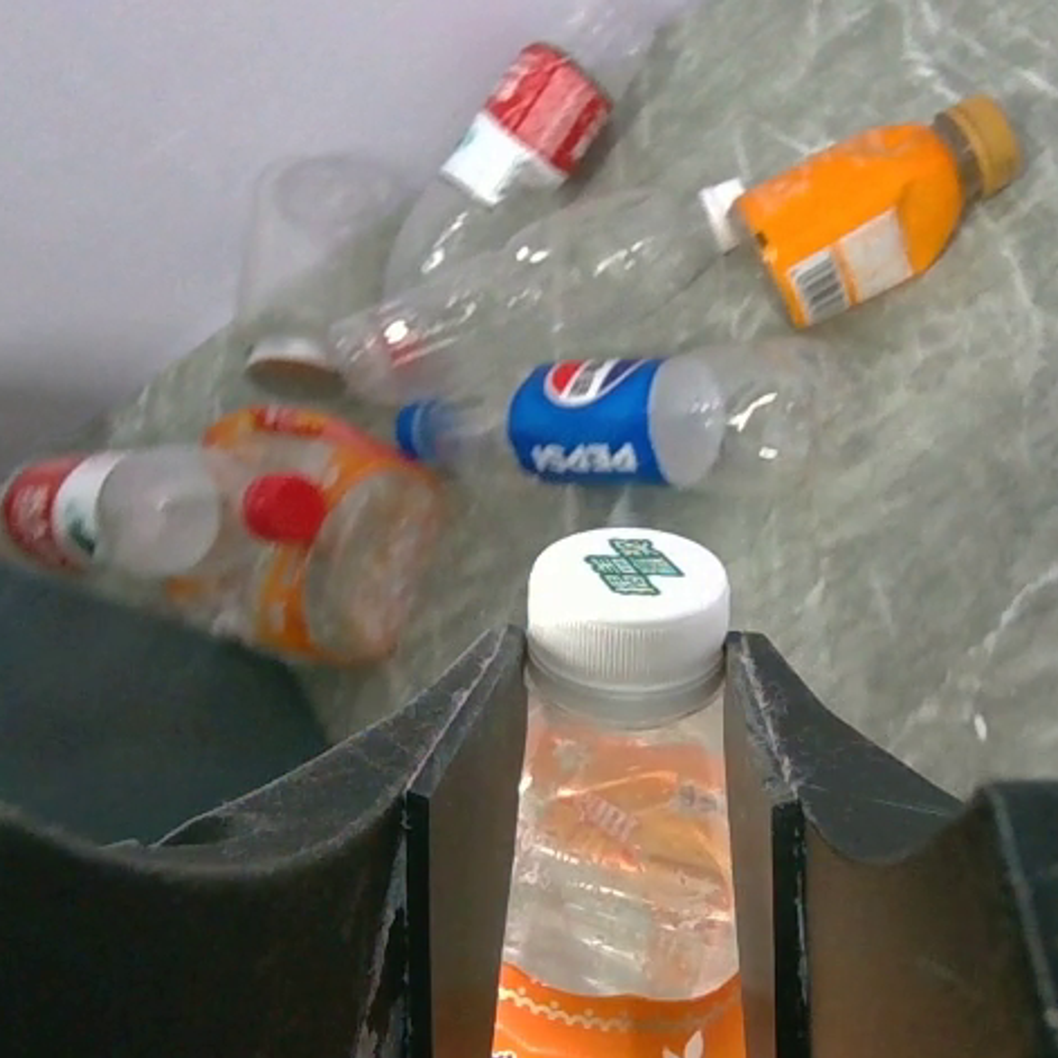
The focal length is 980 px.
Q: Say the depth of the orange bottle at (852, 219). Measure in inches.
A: 15.6 in.
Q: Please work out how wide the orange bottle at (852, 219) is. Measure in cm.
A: 6.3 cm.
